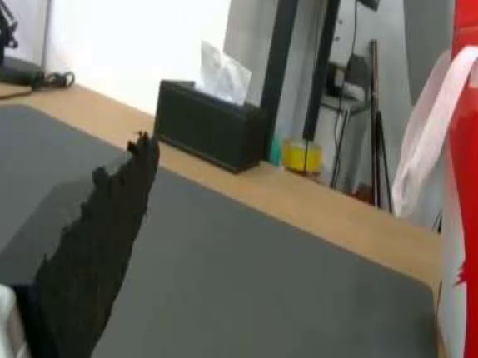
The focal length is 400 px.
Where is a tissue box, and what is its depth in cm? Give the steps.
Position in the image: (221, 132)
Edges: (158, 107), (264, 146)
Size in the image = sqrt((264 - 158)^2 + (146 - 107)^2) = 113 px
Real size ≈ 24.9 cm
Distance from the camera = focal length * real size / size in the image = 400 * 24.9 / 113 = 88.1 cm
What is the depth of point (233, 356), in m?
0.37
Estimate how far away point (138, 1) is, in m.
1.00
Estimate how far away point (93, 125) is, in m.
0.84
